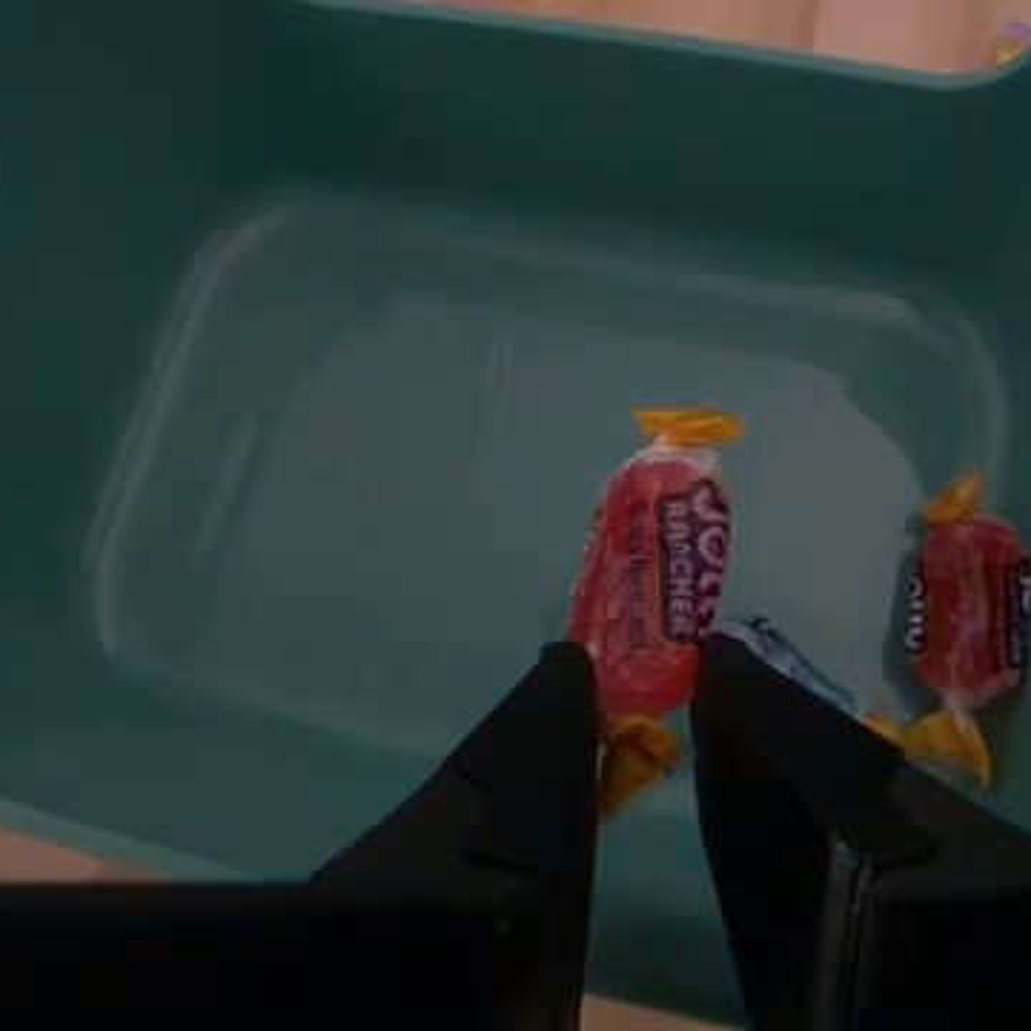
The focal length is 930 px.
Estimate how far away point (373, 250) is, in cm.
20.3
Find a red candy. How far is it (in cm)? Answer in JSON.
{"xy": [657, 557], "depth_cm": 10.6}
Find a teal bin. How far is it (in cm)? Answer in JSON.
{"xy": [121, 582], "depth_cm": 18.4}
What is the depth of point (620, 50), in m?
0.16
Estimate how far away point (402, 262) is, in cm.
20.2
